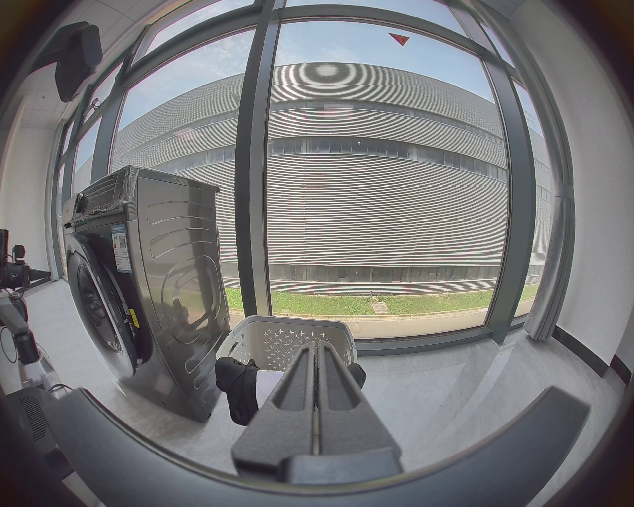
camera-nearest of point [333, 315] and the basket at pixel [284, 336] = the basket at pixel [284, 336]
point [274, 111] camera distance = 64.1 centimeters
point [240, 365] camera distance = 36.5 centimeters
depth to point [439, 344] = 78.6 centimeters
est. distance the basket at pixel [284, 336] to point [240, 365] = 24.5 centimeters
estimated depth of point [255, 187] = 64.0 centimeters
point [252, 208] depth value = 63.1 centimeters
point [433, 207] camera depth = 71.0 centimeters
